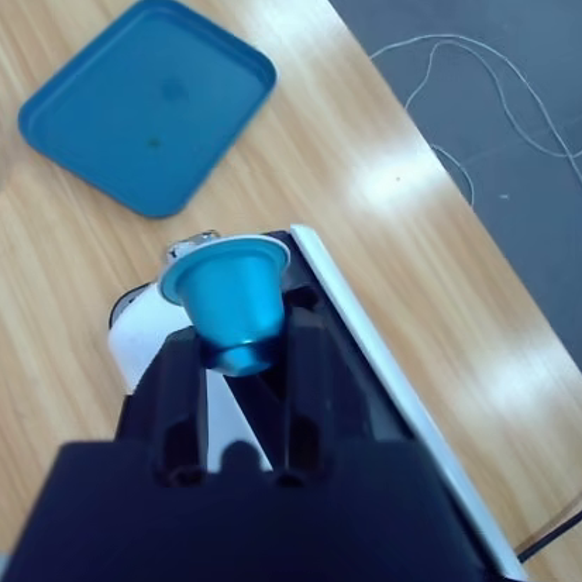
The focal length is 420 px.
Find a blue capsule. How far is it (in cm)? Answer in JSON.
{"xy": [226, 302], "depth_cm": 11.3}
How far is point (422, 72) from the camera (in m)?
1.605
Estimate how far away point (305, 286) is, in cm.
15.2
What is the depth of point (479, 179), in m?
1.512
